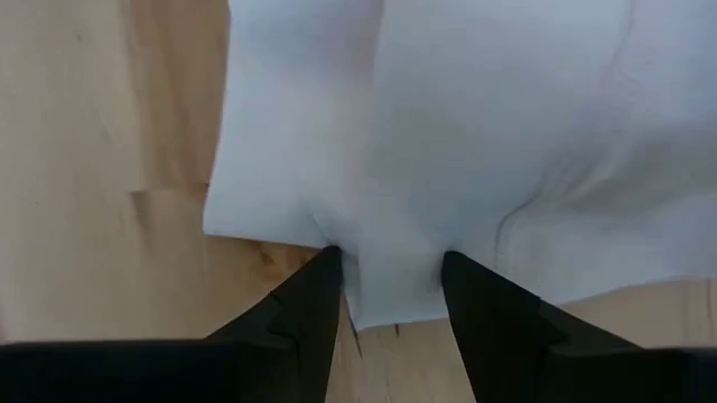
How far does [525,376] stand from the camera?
0.209 ft

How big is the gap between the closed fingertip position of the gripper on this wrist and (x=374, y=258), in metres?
0.006

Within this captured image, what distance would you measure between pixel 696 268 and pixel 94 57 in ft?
0.638

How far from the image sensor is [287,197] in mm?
109

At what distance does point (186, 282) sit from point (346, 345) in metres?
0.053

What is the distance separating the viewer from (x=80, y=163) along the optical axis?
0.355 feet

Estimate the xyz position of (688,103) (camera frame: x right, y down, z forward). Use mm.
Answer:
(96, -29, 105)

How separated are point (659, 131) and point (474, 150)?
0.177ft

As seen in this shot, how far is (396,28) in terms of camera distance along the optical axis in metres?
0.105

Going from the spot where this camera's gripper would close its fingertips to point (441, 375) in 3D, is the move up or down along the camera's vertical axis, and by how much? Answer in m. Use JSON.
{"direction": "down", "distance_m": 0.036}

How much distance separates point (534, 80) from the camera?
0.106 meters

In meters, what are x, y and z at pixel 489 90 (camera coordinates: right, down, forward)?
(0.039, -0.034, 0.106)

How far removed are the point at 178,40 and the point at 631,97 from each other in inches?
5.30

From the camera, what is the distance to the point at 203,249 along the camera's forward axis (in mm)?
110

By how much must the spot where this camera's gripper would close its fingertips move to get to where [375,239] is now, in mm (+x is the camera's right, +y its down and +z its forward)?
(-5, -8, 0)

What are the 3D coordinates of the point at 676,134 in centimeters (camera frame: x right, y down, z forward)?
(9.3, -2.0, 10.5)

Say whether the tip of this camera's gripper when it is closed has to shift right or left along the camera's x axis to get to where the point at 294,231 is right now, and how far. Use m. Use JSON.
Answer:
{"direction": "left", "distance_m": 0.030}

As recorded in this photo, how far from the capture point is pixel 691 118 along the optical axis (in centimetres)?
10.4

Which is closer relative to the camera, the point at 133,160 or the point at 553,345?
the point at 553,345

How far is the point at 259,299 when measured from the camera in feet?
0.366

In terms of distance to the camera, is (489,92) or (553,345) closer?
(553,345)

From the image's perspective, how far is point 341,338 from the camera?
112 mm

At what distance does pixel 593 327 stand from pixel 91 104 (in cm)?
13.9

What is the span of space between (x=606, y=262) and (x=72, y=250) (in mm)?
165
